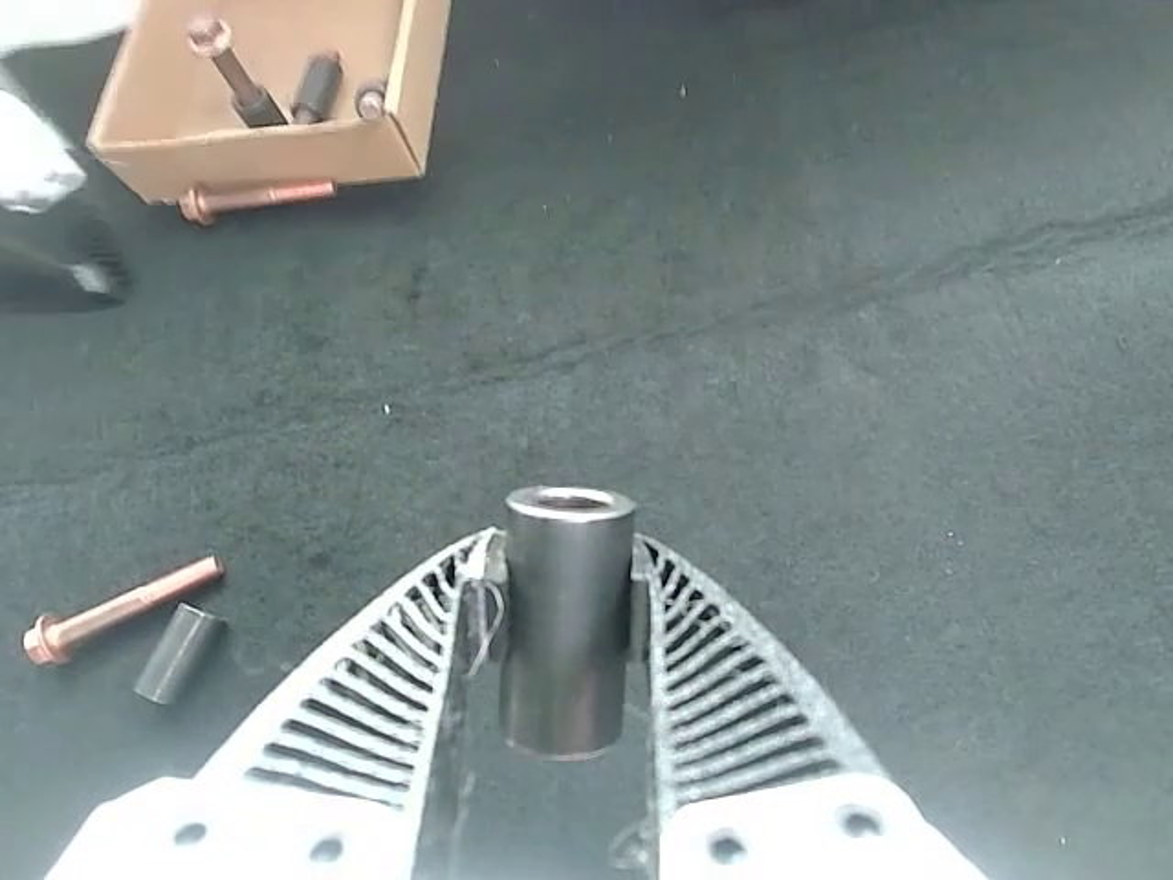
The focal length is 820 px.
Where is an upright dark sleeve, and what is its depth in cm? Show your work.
Position in the image: (570, 615)
Opposite edges: (506, 621), (632, 625)
Apparent size = √((632 − 506)² + (625 − 621)²) = 126 px
Actual size ≈ 2.0 cm
Depth = focal length × actual size / apparent size = 820 × 2.0 / 126 = 13.0 cm
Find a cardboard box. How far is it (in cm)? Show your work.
Position in the image: (413, 110)
Opposite edges: (96, 111), (433, 111)
Apparent size = 433 − 96 = 337 px
Actual size ≈ 16.2 cm
Depth = focal length × actual size / apparent size = 820 × 16.2 / 337 = 39.4 cm
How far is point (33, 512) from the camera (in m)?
0.353
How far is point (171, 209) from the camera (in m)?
0.419
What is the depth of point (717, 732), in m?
0.093
